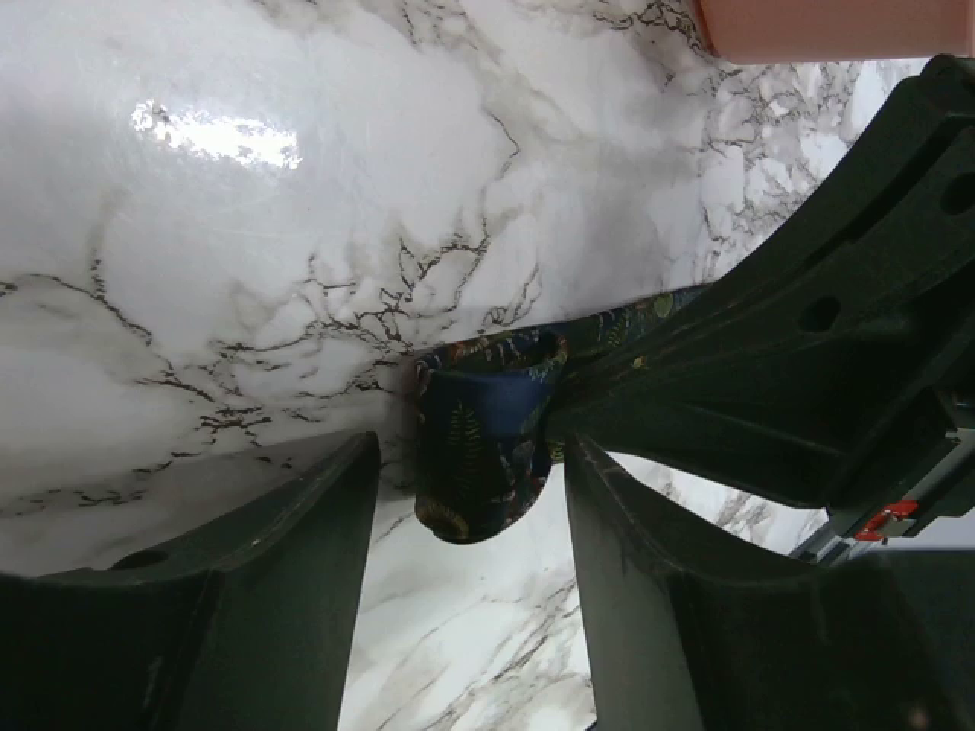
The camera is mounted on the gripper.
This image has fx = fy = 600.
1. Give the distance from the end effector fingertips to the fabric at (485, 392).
The distance from the fingertips to the fabric at (485, 392) is 0.7 inches.
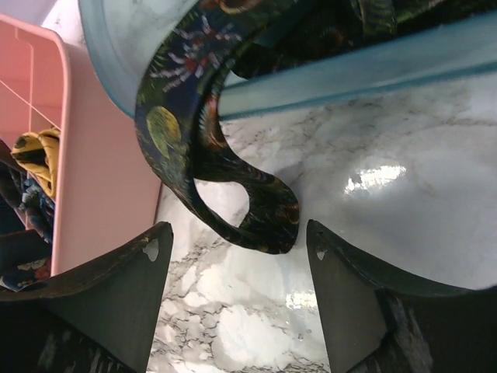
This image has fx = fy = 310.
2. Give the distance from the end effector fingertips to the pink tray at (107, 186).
The distance from the fingertips to the pink tray at (107, 186) is 4.5 inches.
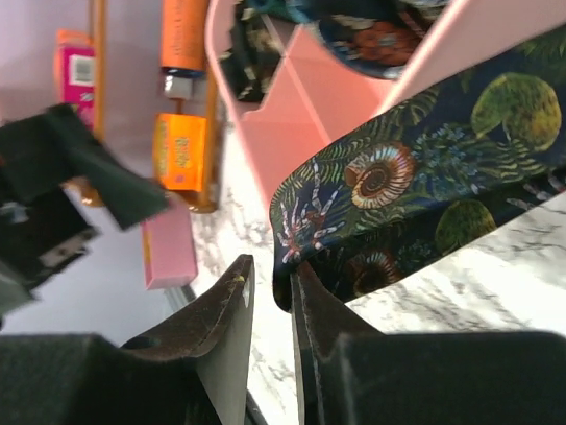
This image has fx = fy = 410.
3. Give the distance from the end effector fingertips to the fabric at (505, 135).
The distance from the fingertips to the fabric at (505, 135) is 3.5 inches.
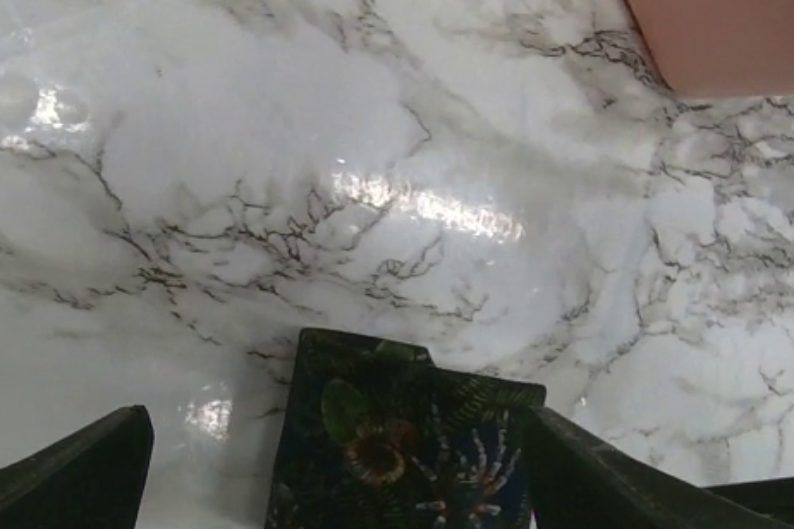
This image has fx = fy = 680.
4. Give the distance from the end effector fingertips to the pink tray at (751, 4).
The distance from the fingertips to the pink tray at (751, 4) is 7.7 inches.
